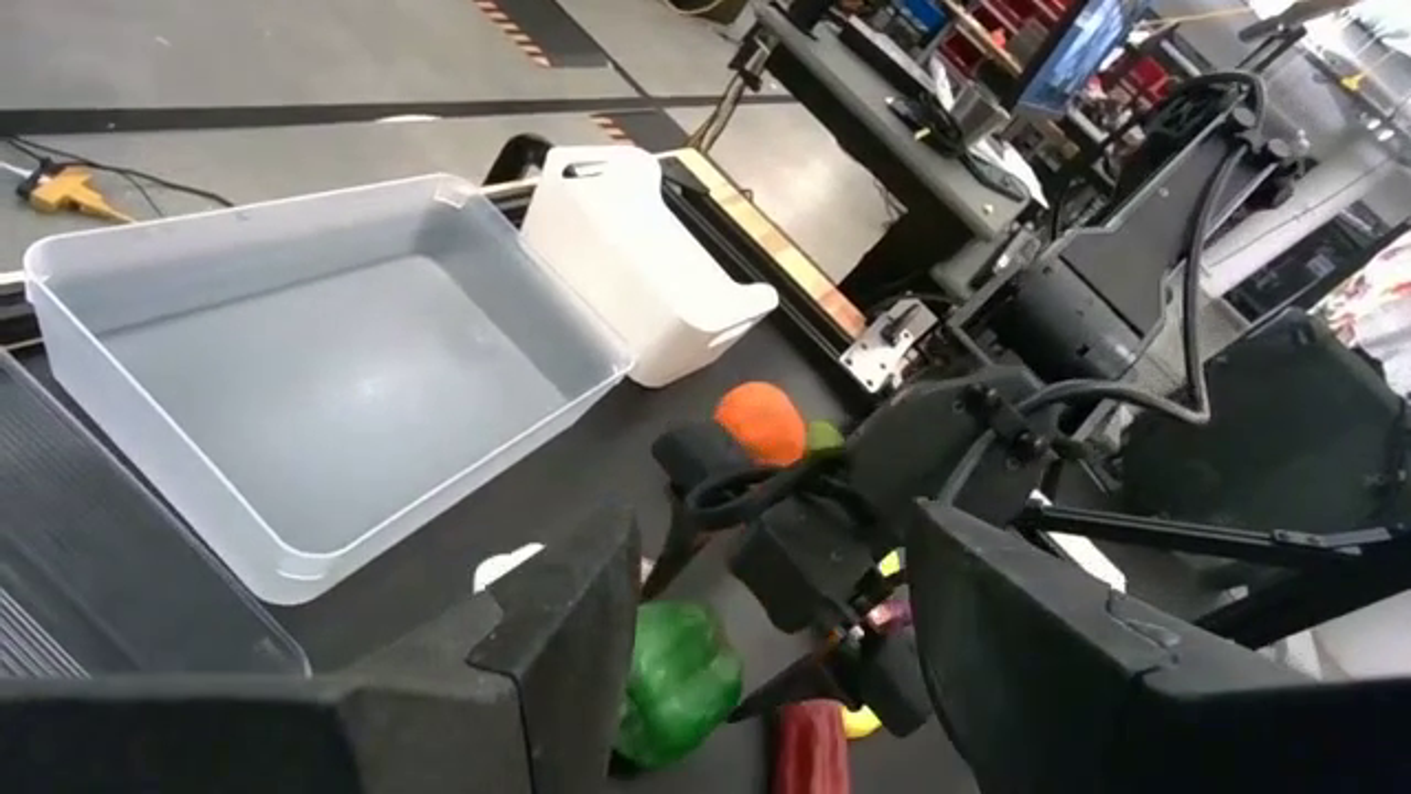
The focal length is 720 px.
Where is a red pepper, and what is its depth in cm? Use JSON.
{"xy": [796, 748], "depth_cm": 41.5}
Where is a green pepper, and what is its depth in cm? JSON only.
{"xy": [688, 669], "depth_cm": 35.2}
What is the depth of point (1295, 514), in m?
1.694
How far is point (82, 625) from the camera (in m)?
0.282
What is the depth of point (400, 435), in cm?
41.7
